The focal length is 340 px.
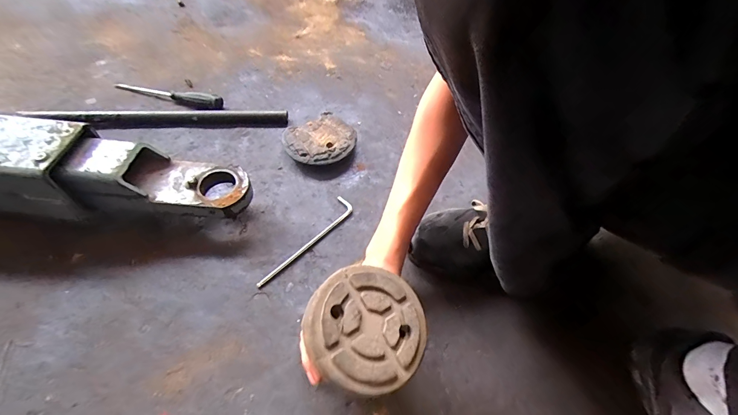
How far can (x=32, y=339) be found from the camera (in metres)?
0.410

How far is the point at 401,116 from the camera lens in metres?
0.674

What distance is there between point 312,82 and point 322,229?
40.3 cm

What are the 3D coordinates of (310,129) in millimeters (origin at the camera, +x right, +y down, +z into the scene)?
(-106, -141, 612)

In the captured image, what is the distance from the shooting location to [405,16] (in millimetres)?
950

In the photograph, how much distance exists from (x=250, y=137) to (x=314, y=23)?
0.458 metres

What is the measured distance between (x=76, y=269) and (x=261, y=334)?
0.931ft

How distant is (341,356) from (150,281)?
326mm

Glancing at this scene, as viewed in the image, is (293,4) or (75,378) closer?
(75,378)

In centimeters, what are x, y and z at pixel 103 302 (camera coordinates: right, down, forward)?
(-34.5, 12.4, 43.8)

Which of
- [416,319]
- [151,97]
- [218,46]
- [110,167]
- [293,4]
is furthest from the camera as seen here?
[293,4]

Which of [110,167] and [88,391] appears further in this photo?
[110,167]

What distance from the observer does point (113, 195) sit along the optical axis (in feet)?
1.504

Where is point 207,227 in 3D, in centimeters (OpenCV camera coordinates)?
(-24.5, 3.0, 51.3)

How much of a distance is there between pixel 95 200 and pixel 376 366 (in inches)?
17.68

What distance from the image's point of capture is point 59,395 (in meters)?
0.376

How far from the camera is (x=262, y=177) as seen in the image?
0.579 m

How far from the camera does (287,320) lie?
0.434m

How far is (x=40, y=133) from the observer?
17.50 inches

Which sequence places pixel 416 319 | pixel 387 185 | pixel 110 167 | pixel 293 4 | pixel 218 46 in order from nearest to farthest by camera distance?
pixel 416 319
pixel 110 167
pixel 387 185
pixel 218 46
pixel 293 4

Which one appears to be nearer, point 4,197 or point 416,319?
point 416,319

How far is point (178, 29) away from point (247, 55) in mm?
237

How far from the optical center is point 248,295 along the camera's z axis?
45.4cm
